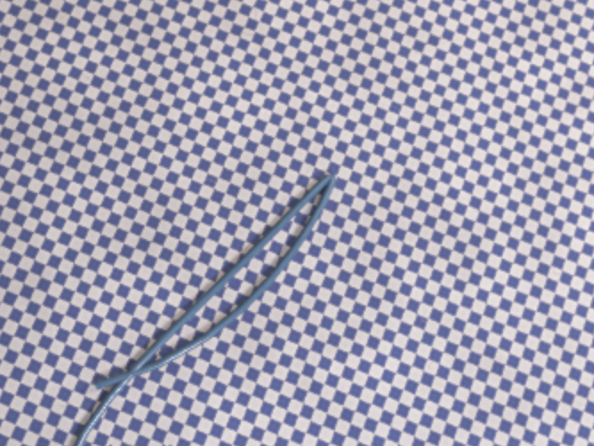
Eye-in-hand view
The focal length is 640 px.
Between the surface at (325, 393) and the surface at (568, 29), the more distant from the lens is the surface at (568, 29).
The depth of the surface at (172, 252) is 413 millimeters.
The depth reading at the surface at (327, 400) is 423 millimeters.
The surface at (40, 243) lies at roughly 397 millimeters from the camera.
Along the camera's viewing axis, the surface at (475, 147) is 463 millimeters out.
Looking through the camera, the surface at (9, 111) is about 402 millimeters away.
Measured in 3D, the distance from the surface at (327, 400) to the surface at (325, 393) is 5 millimeters.
